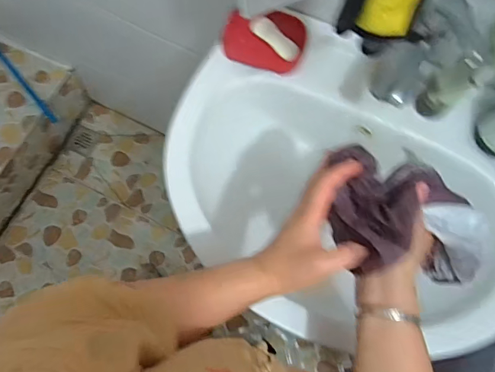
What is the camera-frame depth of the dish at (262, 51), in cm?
68.4
